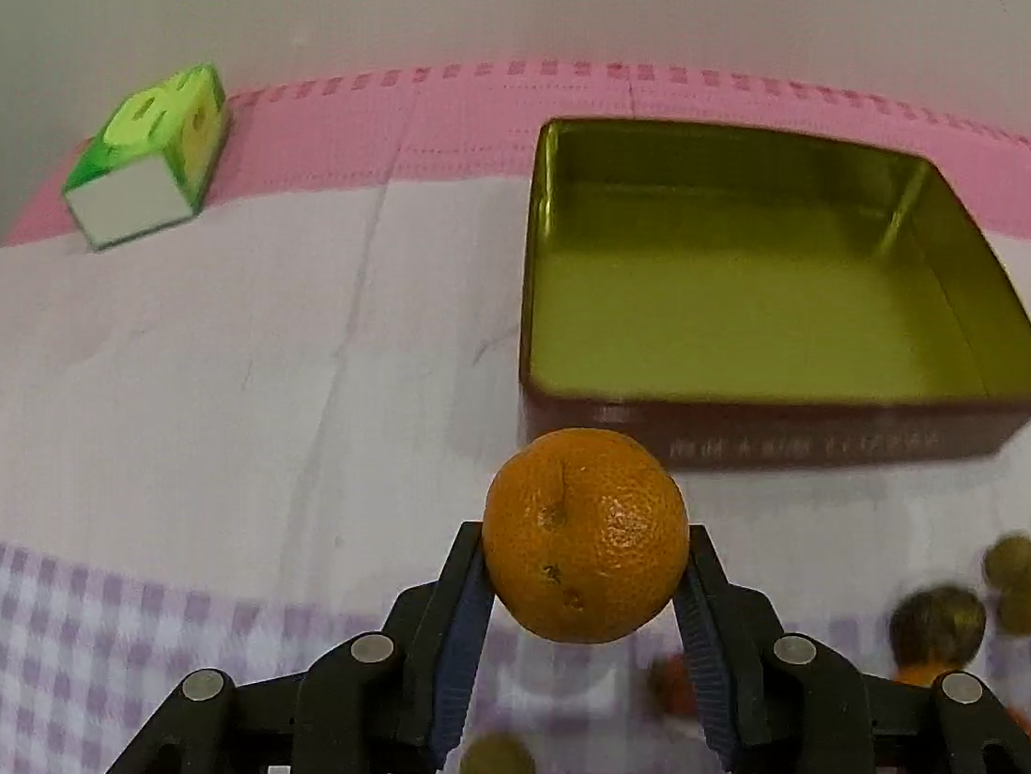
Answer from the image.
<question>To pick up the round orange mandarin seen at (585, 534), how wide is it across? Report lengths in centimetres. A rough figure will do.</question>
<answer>4 centimetres</answer>
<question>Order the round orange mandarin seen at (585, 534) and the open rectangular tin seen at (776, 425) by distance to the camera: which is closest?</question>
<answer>Looks like the round orange mandarin.</answer>
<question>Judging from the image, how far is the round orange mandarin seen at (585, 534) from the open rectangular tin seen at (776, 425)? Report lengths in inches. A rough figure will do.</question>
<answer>Roughly 5 inches in a straight line.</answer>
